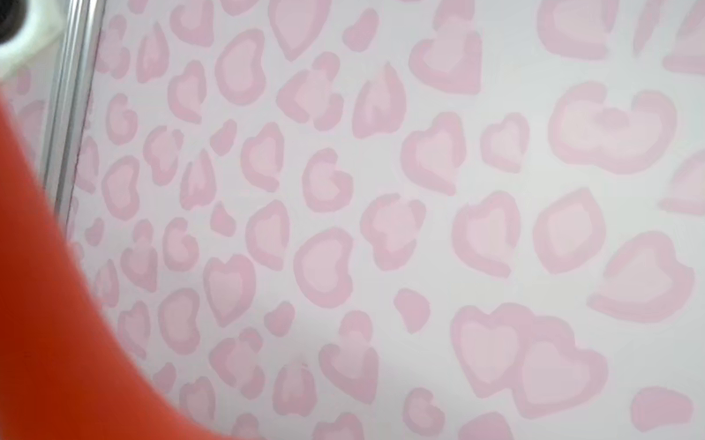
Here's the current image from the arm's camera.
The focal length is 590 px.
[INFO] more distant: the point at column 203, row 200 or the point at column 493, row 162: The point at column 203, row 200
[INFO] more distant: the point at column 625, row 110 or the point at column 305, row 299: The point at column 305, row 299
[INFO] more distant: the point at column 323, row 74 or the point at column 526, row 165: The point at column 323, row 74
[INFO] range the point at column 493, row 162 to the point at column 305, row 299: 8.1 inches
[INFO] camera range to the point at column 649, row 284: 17.8 inches
